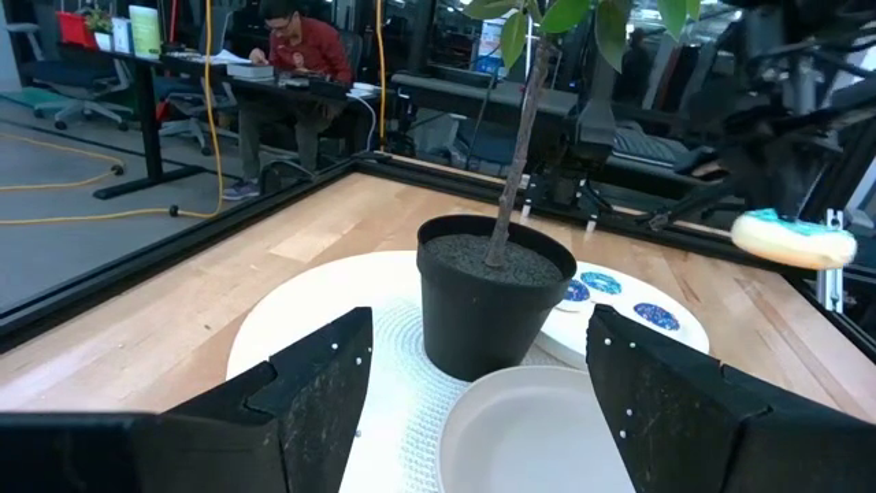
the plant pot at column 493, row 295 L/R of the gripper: right
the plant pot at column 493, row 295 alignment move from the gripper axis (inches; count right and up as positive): [1, -3]
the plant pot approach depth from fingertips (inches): 7
